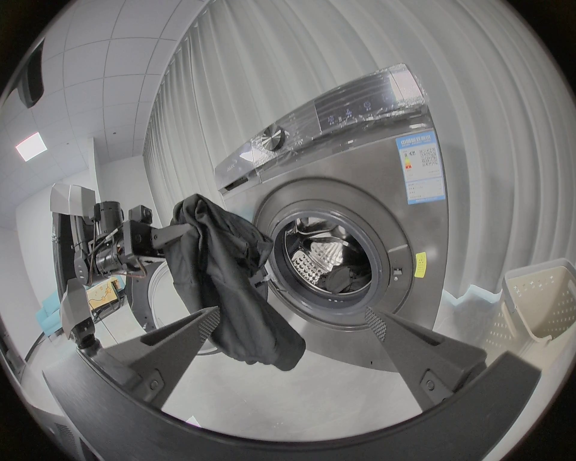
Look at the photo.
Query: Determine whether the surface at (x=386, y=152) is positioned farther from the camera than the surface at (x=322, y=205).
Result: No.
Query: How long would a straight line from the surface at (x=225, y=120) to the surface at (x=277, y=197) be?
Result: It comes to 0.918 m.
Query: What's nearer the camera in this picture, the surface at (x=242, y=127) or the surface at (x=383, y=121)?
Result: That's the surface at (x=383, y=121).
Query: distance camera the surface at (x=225, y=120)
Result: Looks like 0.884 m.
